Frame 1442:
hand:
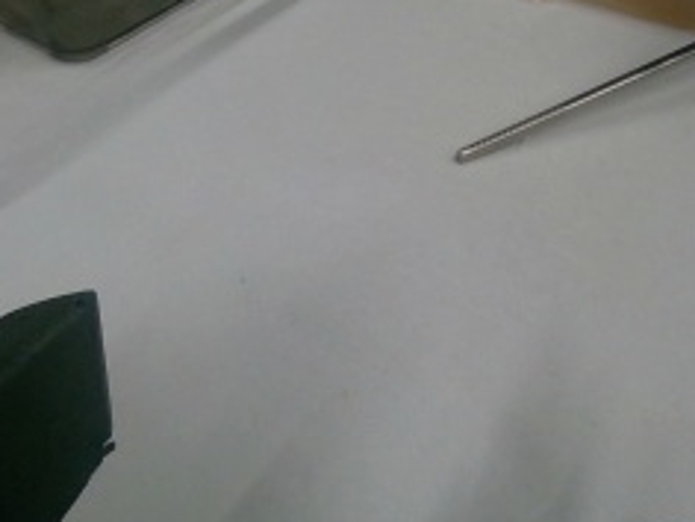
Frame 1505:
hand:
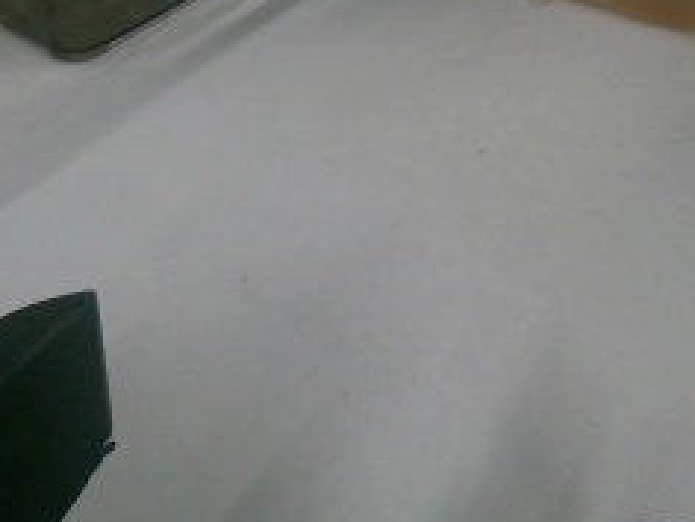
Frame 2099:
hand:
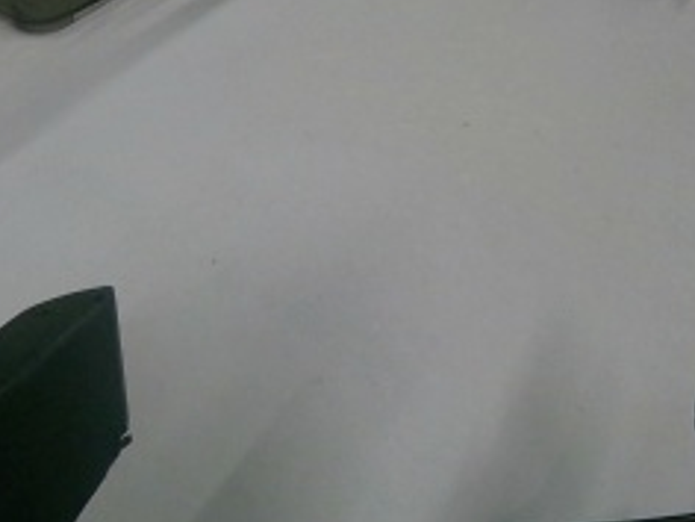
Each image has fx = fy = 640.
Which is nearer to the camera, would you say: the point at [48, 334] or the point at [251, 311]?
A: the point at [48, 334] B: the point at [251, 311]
A
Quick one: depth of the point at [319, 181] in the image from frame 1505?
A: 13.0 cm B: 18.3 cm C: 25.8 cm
B
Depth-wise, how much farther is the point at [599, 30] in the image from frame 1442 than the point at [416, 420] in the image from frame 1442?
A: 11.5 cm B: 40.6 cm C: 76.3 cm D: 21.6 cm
A
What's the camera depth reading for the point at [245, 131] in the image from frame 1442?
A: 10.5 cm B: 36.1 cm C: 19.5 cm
C
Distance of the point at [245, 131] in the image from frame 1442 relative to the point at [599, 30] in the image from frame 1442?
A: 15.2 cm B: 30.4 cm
A
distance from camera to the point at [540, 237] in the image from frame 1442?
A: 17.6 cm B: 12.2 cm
A
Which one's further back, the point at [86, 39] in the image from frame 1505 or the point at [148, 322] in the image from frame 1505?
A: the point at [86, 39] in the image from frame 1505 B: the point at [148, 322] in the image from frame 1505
A
